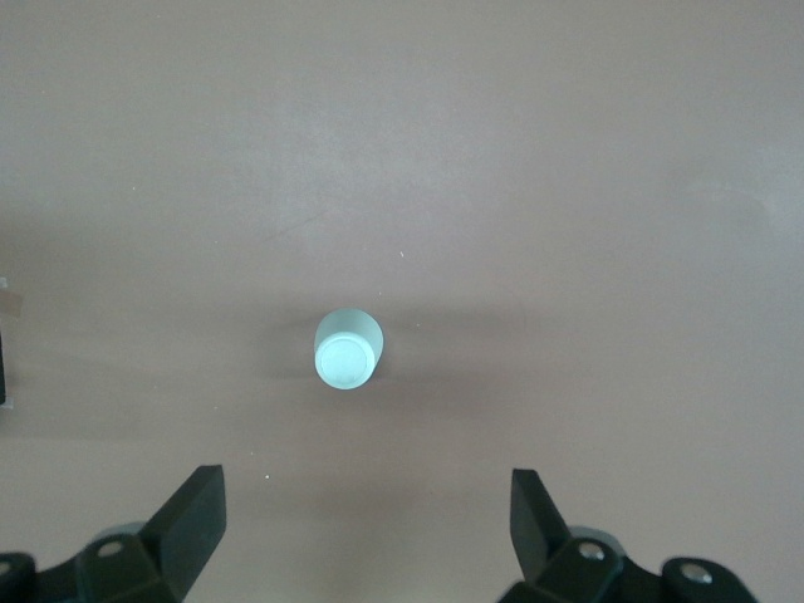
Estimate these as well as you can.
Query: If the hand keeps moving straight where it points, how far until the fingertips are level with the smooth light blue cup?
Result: 11.3 in
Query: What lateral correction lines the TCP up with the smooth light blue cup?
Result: 1.6 in to the left
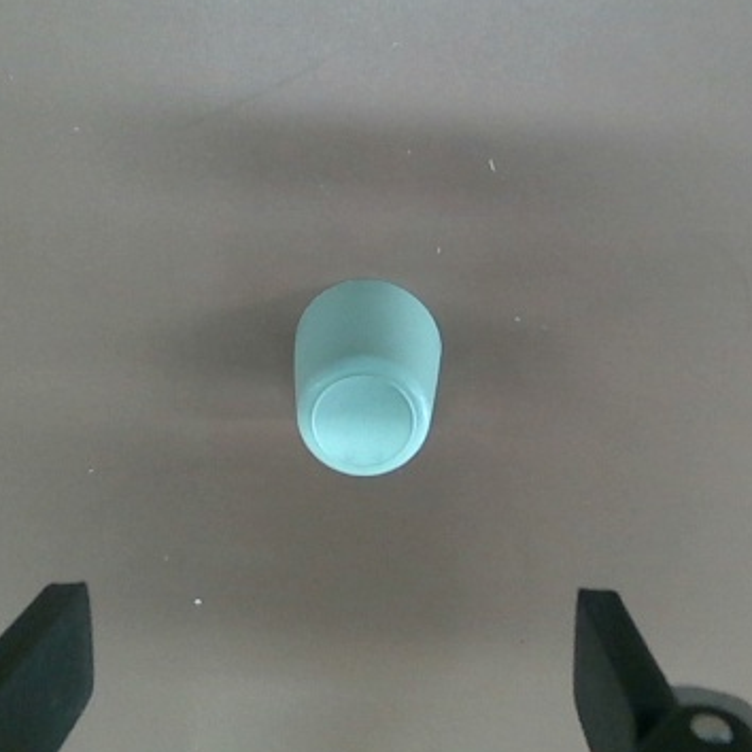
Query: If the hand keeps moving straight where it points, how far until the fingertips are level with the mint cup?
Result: 7.6 in
